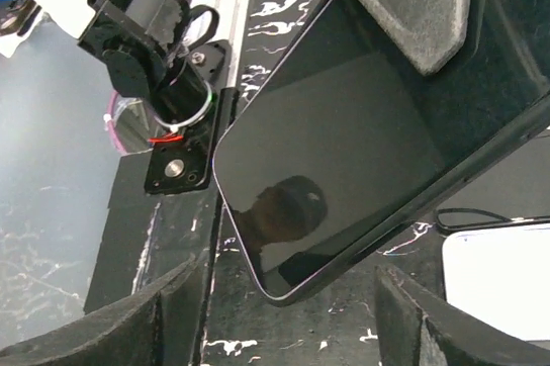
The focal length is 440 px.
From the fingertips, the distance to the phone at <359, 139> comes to 0.05 meters.
